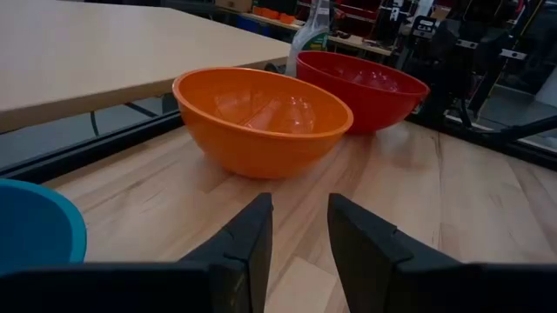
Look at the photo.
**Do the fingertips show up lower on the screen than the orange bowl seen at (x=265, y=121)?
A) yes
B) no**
A

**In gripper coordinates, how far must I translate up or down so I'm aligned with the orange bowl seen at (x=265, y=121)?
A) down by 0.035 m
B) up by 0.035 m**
A

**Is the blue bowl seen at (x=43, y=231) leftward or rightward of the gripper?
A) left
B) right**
A

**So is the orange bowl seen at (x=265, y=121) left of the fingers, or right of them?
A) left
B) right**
A

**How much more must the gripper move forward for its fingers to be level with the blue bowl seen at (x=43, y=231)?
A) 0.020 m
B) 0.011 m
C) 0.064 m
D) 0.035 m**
C

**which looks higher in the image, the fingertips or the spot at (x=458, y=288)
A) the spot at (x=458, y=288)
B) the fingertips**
B

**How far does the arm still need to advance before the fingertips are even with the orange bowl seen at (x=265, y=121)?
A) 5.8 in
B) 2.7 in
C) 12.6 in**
C

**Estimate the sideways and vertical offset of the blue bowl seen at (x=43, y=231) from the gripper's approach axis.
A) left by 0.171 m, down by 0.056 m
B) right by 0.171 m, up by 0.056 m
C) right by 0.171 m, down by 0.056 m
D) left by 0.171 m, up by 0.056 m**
A

